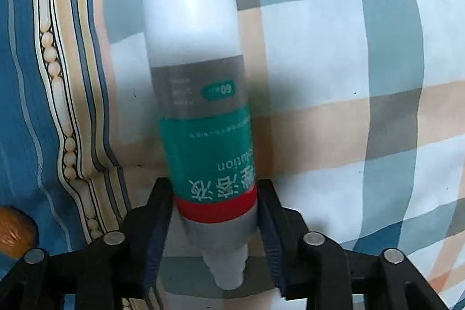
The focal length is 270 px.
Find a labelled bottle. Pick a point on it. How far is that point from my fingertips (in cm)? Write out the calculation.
Where the fingertips would meet: at (215, 190), depth ≈ 12.9 cm
Labelled bottle: at (202, 99), depth ≈ 8.4 cm
Forward = object depth - fingertip depth = 8.4 - 12.9 = -4.5 cm
Right of the fingertips ≈ -0.5 cm
Down from the fingertips ≈ -4.1 cm
Total distance = √(forward² + right² + down²) = √((-4.5)² + (-0.5)² + (-4.1)²) = 6.1 cm
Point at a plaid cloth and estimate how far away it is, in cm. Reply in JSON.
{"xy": [392, 37], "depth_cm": 9.1}
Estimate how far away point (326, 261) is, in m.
0.06
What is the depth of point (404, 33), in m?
0.09
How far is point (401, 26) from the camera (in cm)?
8.9
